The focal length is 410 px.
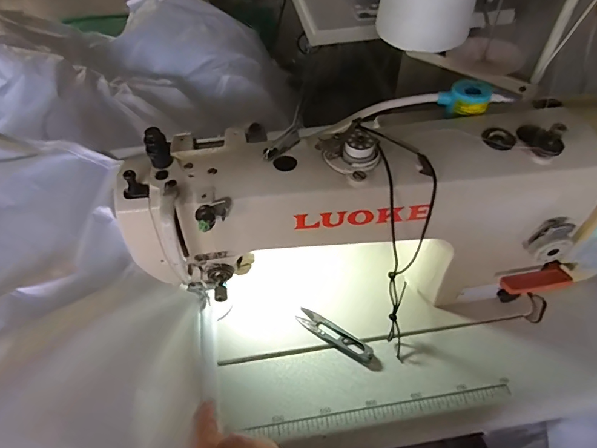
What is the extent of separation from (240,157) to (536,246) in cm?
30.6

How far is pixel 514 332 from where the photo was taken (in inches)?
19.90

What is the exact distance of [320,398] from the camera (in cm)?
45.3

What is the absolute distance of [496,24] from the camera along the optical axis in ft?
3.643

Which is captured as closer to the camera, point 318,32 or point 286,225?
point 286,225

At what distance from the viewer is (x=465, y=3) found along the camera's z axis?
69.3 cm

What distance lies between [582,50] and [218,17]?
138.1 centimetres

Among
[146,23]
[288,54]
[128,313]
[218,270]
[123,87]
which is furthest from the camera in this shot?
[288,54]

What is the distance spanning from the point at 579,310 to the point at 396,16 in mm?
546

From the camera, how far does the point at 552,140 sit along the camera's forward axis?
1.185 ft

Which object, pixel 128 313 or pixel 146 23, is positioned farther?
pixel 146 23

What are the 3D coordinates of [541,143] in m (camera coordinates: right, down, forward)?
(0.216, -0.071, 0.368)

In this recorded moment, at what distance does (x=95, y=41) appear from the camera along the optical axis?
5.422 ft

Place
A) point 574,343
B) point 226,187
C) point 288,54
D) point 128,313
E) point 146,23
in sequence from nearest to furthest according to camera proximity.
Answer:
point 226,187
point 128,313
point 574,343
point 146,23
point 288,54

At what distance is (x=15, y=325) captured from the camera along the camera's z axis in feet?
1.383

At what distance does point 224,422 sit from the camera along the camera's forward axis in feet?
1.437

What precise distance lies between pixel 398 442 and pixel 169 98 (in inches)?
44.87

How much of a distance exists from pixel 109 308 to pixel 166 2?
5.270 feet

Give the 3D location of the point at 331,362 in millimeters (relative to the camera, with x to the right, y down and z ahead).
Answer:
(38, 160, 479)

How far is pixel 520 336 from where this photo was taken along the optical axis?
0.504 meters

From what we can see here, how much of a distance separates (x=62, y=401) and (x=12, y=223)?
35.4 cm

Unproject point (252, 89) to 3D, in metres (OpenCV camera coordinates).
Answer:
(-0.156, -0.451, 1.390)

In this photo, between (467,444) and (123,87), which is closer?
(467,444)
